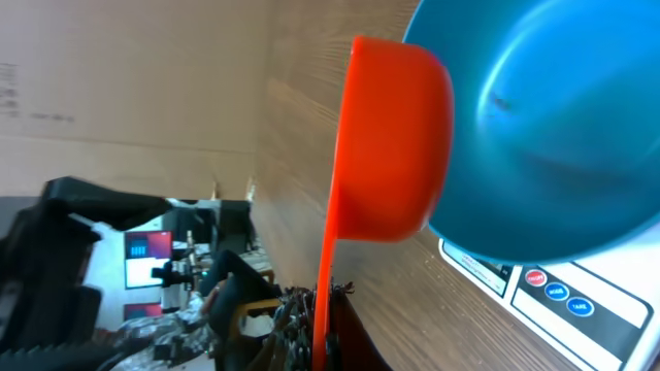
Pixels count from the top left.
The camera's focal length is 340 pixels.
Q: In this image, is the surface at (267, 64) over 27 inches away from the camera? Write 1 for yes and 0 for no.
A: 1
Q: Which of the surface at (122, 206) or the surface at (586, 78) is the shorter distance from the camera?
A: the surface at (586, 78)
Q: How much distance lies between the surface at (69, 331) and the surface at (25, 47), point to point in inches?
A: 27.9 inches
